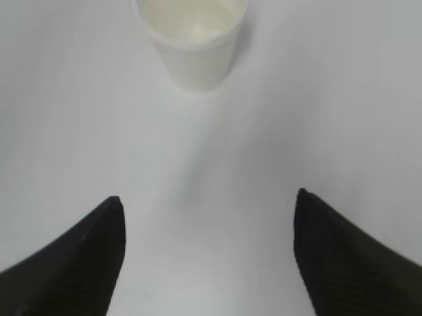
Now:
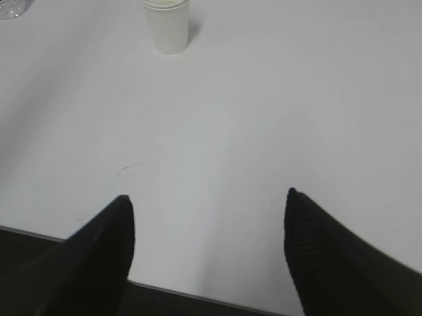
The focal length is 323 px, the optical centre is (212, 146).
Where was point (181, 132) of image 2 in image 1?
[216, 291]
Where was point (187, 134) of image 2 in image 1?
[227, 297]
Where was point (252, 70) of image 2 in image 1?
[350, 149]
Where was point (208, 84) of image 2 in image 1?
[269, 178]
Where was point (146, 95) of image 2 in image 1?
[158, 196]
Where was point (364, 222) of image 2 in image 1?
out of view
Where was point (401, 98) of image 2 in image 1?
out of view
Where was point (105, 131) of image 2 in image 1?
hidden
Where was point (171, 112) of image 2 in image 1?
[200, 239]
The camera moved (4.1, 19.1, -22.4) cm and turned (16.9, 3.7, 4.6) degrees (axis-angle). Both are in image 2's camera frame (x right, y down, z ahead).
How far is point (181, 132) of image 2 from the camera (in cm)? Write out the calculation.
In image 1: (216, 291)
Lens distortion: small
With the camera's turn undone = (216, 291) rotated by (-16.9, -3.7, -4.6) degrees = (212, 427)
Disparity in y = 427 - 132 = 295 px
Pixels from centre = 427 - 146 = 281 px
Depth = (focal length * move down - pixels from centre * move ahead) / disparity = (323 * 19.1 - 281 * (-22.4)) / 295 = (6169.3 - (-6294.4)) / 295 = 12463.7 / 295 = 42.2 cm
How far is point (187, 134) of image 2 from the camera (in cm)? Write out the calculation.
In image 1: (227, 297)
Lens distortion: small
With the camera's turn undone = (227, 297) rotated by (-16.9, -3.7, -4.6) degrees = (226, 434)
Disparity in y = 434 - 134 = 300 px
Pixels from centre = 434 - 146 = 288 px
Depth = (focal length * move down - pixels from centre * move ahead) / disparity = (323 * 19.1 - 288 * (-22.4)) / 300 = (6169.3 - (-6451.2)) / 300 = 12620.5 / 300 = 42.1 cm
